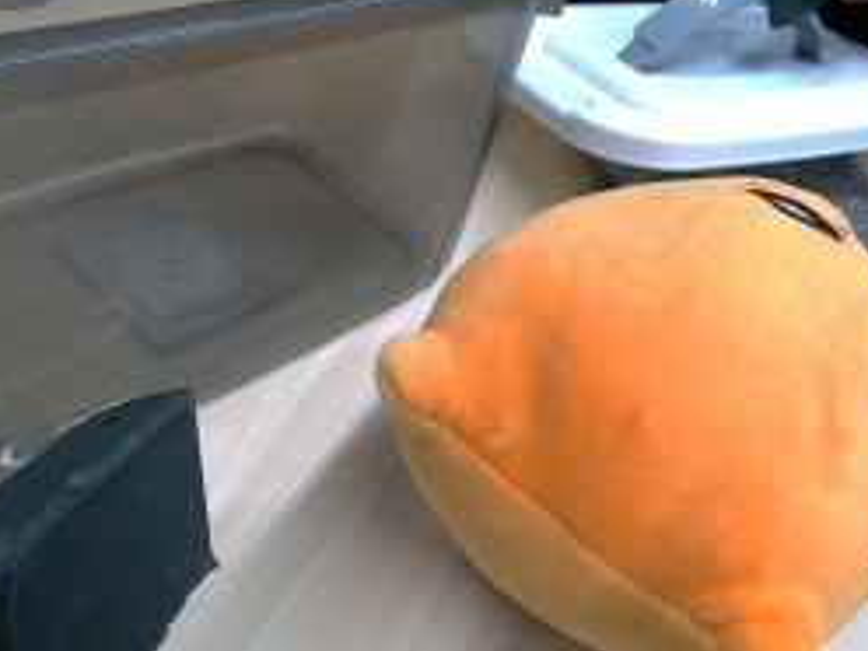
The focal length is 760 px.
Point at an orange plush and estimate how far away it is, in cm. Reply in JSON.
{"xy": [656, 376], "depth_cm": 15.1}
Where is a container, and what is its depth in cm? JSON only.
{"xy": [110, 162], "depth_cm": 16.0}
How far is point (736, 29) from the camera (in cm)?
42.1
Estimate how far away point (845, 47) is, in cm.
41.9
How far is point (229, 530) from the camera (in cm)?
21.5
